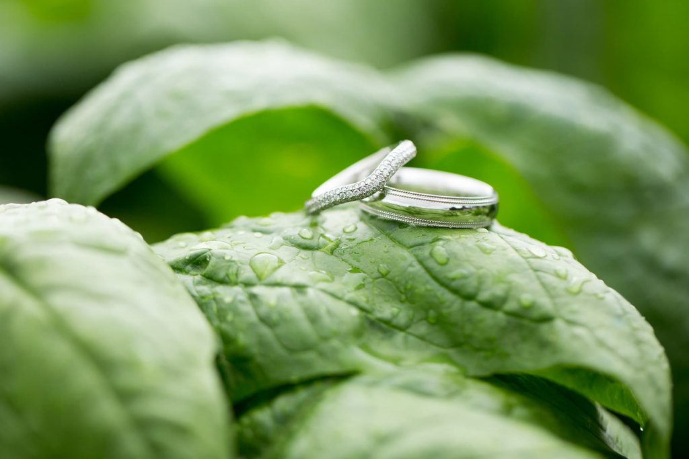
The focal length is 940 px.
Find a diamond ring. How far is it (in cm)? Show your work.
Pixel: (358, 184)
Opposite edges: (306, 209), (414, 146)
Size in the image = sqrt((414 - 306)^2 + (209 - 146)^2) = 125 px
True size ≈ 2.1 cm
Distance = focal length * true size / size in the image = 940 * 2.1 / 125 = 15.8 cm
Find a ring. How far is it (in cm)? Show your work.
Pixel: (434, 199)
Opposite edges: (364, 199), (496, 203)
Size in the image = sqrt((496 - 364)^2 + (203 - 199)^2) = 132 px
True size ≈ 2.1 cm
Distance = focal length * true size / size in the image = 940 * 2.1 / 132 = 15.0 cm
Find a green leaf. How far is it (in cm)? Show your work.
Pixel: (198, 108)
Opposite edges: (50, 146), (375, 72)
Size in the image = sqrt((375 - 50)^2 + (146 - 72)^2) = 333 px
True size ≈ 6.0 cm
Distance = focal length * true size / size in the image = 940 * 6.0 / 333 = 16.9 cm
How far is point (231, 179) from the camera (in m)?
0.20
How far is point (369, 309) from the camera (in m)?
0.13
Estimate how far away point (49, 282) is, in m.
0.11
